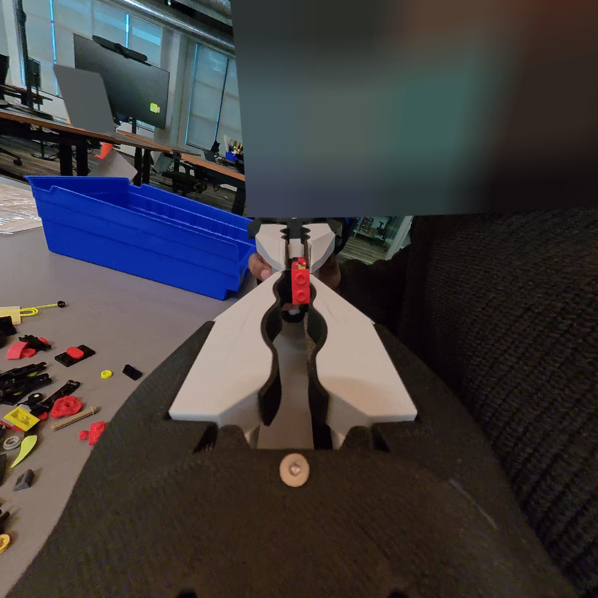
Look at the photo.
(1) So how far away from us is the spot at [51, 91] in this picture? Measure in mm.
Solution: Depth: 4768 mm.
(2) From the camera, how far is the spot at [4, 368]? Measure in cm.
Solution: It's about 21 cm away.
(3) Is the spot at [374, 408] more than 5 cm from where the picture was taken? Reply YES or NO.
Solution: YES
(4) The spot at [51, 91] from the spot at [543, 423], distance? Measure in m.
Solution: roughly 7.80 m
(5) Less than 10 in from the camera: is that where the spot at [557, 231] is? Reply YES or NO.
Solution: YES
